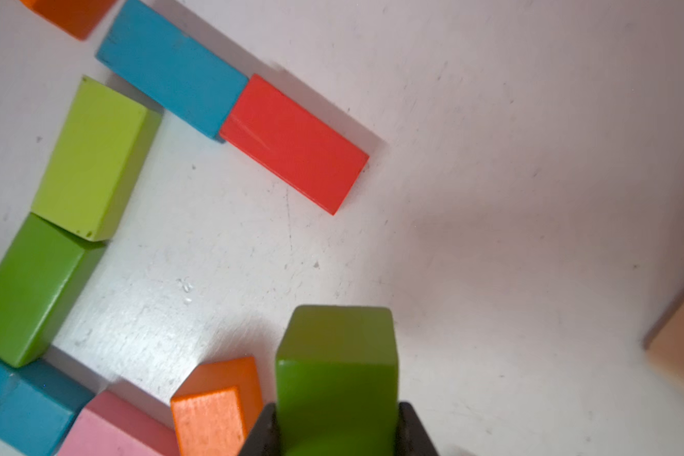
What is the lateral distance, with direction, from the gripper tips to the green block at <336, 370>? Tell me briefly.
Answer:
Roughly 0.002 m left.
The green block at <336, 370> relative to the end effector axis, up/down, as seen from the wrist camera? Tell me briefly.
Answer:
The green block at <336, 370> is 0.023 m up.
